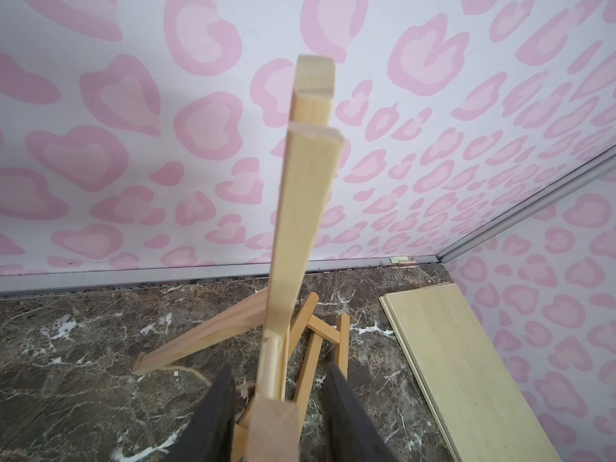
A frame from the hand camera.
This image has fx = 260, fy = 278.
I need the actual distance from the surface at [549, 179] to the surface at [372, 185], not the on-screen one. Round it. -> 19 in
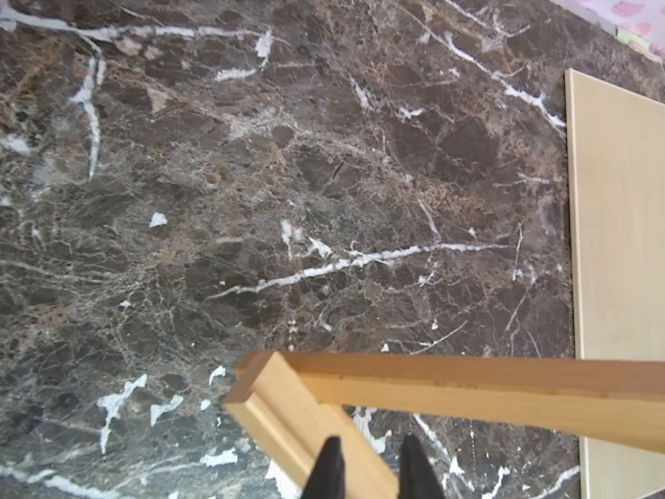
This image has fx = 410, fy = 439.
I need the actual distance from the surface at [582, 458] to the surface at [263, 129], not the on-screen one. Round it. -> 17 in
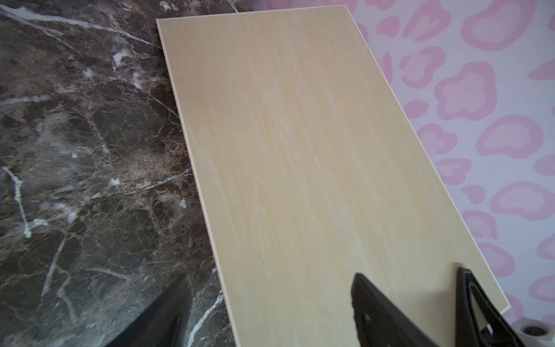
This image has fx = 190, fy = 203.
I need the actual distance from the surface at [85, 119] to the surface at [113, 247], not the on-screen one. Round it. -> 5 in
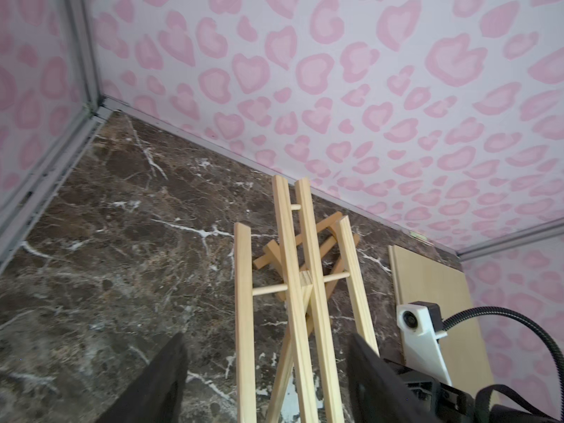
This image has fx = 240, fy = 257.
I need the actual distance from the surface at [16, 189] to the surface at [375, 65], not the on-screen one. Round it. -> 26 in
